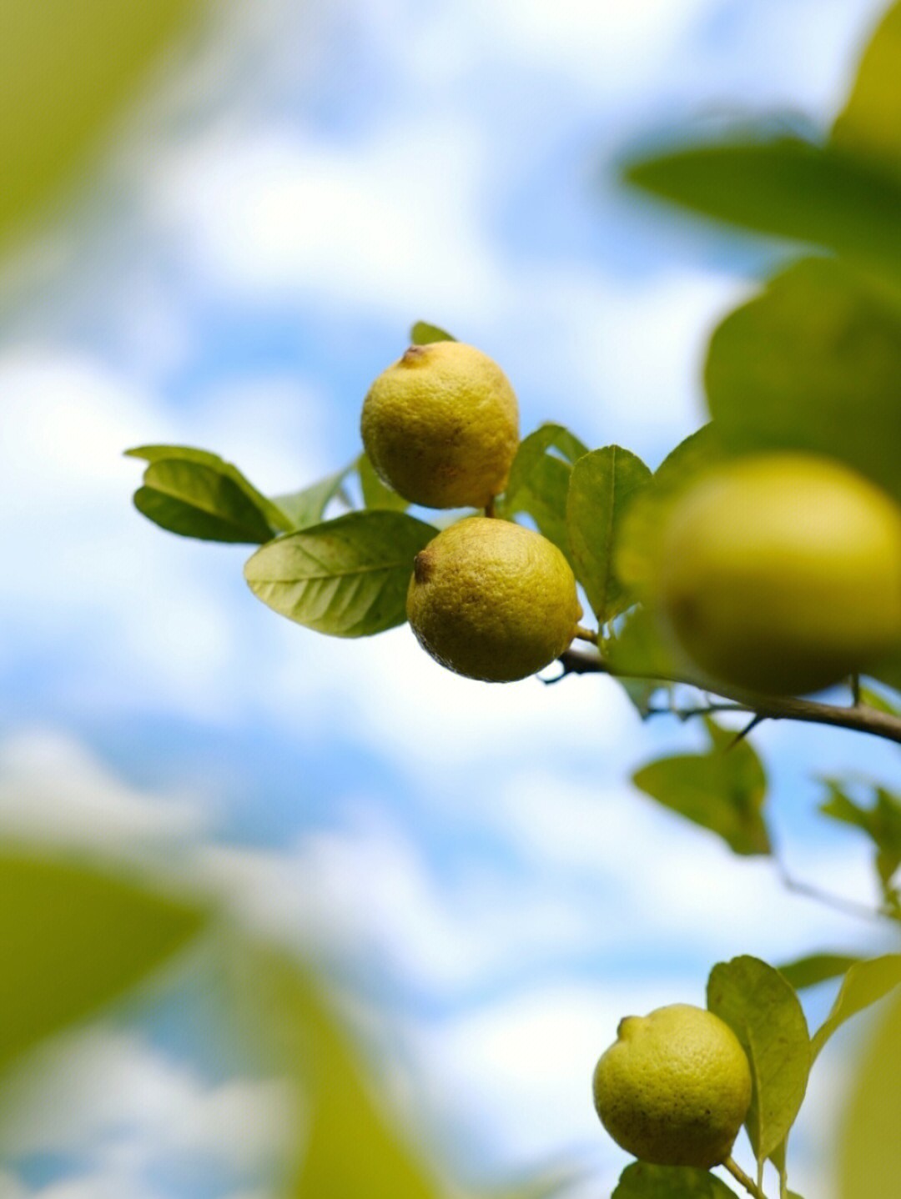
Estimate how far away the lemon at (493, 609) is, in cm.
64.5
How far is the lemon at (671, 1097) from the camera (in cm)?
67.3
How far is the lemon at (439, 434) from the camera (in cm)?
67.8
